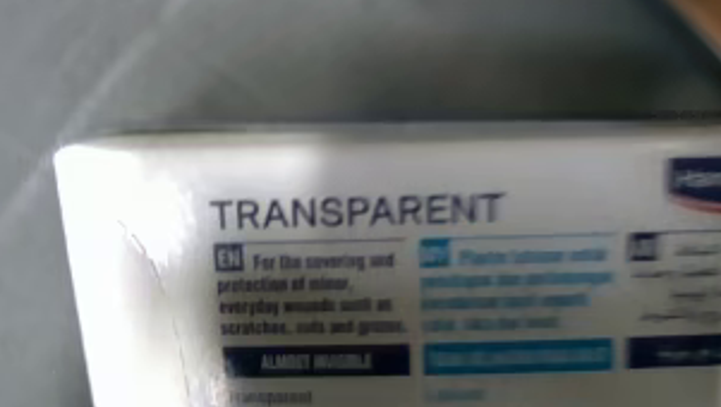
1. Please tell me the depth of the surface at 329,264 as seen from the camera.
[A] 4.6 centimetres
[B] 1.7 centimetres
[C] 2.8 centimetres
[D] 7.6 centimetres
[D]
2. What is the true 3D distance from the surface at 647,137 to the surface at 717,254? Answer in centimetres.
1.4 centimetres
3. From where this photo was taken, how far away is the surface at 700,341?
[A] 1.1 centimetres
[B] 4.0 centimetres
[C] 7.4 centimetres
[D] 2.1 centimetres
[C]
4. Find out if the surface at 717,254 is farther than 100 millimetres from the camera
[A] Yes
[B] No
[B]
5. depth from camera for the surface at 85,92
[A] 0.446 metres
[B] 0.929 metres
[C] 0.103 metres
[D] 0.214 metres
[C]
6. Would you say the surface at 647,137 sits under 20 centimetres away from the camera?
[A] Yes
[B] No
[A]
